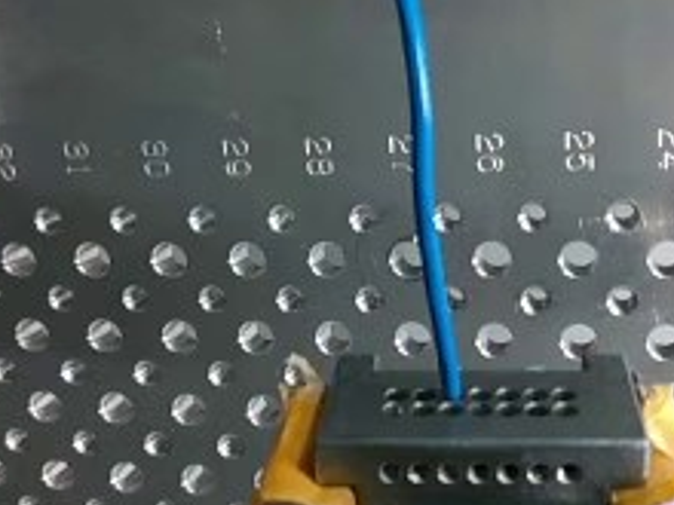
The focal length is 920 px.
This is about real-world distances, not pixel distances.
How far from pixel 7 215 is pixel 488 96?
4.89 inches

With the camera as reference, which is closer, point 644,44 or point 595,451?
point 595,451

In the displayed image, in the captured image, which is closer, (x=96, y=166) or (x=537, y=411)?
(x=537, y=411)

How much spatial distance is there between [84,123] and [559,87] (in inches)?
4.44

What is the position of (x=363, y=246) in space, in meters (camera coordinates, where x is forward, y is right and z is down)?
(0.220, 0.006, -0.001)

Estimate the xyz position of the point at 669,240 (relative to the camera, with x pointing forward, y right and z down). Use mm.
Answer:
(199, 74, -3)

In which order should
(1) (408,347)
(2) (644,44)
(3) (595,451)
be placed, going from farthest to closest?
(1) (408,347) → (2) (644,44) → (3) (595,451)

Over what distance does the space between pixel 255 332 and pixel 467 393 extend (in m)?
0.120

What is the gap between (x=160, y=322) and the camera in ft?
0.788

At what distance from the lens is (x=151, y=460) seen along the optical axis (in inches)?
9.91

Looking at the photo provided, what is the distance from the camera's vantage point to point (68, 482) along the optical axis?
261 mm

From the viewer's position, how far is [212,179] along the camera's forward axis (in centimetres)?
22.6

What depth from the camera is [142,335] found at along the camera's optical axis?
0.796 feet

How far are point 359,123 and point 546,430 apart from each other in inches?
4.55

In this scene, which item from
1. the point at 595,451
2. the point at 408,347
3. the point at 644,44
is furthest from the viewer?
the point at 408,347

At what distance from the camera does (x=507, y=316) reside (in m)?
0.214

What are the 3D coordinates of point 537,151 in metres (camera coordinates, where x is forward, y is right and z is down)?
(0.203, 0.045, -0.023)

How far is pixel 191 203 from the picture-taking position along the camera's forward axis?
22.9 cm

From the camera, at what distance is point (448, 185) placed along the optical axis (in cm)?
21.0

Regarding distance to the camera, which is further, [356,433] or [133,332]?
[133,332]

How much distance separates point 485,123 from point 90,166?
97 mm

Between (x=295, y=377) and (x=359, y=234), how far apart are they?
0.042 m

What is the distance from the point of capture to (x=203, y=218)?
230mm
